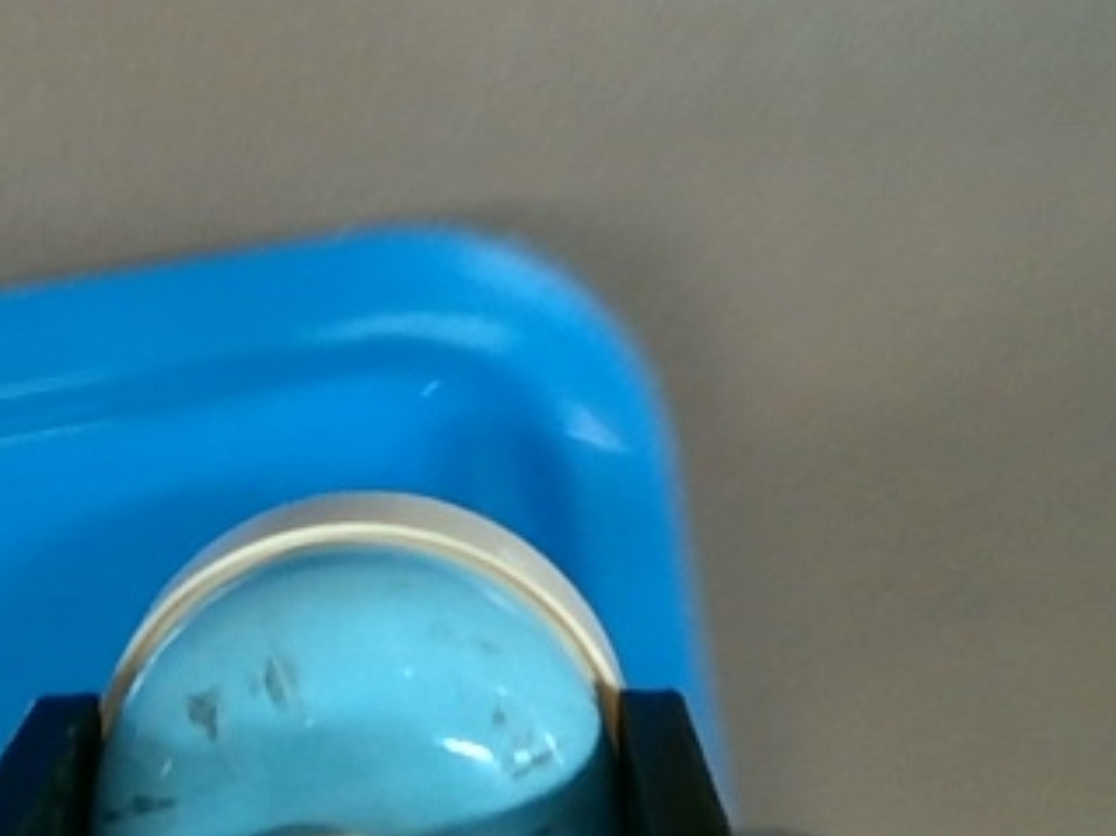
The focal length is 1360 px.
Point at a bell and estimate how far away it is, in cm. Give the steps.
Pixel: (355, 816)
Edges: (96, 792), (620, 792)
Size in the image = 620 - 96 = 524 px
Physical size ~ 5.4 cm
Depth = focal length * physical size / size in the image = 1360 * 5.4 / 524 = 14.0 cm
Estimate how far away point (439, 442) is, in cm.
21.1
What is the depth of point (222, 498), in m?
0.209
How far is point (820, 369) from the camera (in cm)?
21.4
